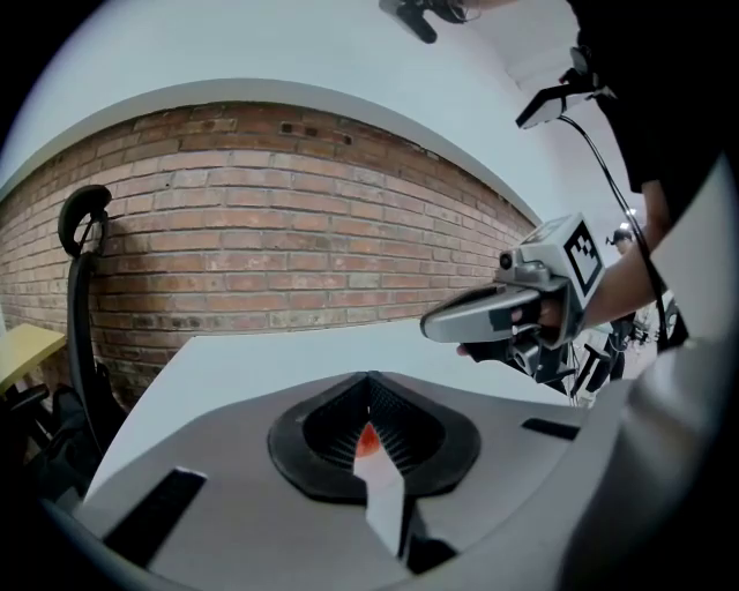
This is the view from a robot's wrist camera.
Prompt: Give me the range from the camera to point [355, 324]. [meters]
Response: Maybe 0.597m.

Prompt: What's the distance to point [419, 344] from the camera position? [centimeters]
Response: That's 51.4cm.

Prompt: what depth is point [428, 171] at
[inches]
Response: Roughly 23.7in from the viewpoint.

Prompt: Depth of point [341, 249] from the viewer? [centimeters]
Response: About 52.5cm.

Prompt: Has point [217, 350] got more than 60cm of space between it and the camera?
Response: no

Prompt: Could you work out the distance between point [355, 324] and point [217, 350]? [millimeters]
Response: They're about 418mm apart.

